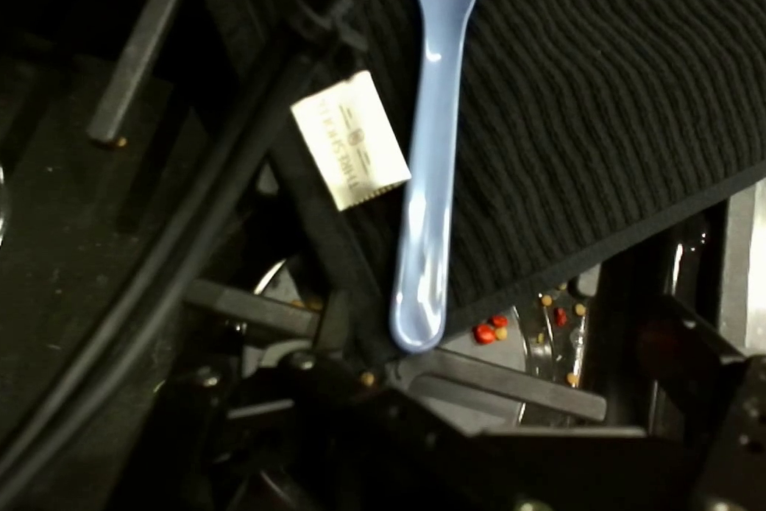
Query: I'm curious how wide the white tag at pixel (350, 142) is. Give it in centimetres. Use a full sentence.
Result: A gripper closing on the white tag at pixel (350, 142) needs an opening of about 2.9 centimetres.
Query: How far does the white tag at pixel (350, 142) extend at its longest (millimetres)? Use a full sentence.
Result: A ruler laid along the white tag at pixel (350, 142) would read about 42 millimetres.
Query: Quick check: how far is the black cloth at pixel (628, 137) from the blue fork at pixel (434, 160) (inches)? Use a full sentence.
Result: Between the black cloth at pixel (628, 137) and the blue fork at pixel (434, 160), the distance is 3.1 inches.
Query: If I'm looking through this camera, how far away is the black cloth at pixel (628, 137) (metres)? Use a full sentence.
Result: The black cloth at pixel (628, 137) is at a depth of 0.206 metres.
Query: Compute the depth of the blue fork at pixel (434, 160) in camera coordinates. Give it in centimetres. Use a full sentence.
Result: The range from the camera to the blue fork at pixel (434, 160) is 18.5 centimetres.
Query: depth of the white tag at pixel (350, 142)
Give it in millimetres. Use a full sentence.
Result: The white tag at pixel (350, 142) appears at a camera distance of 183 millimetres.
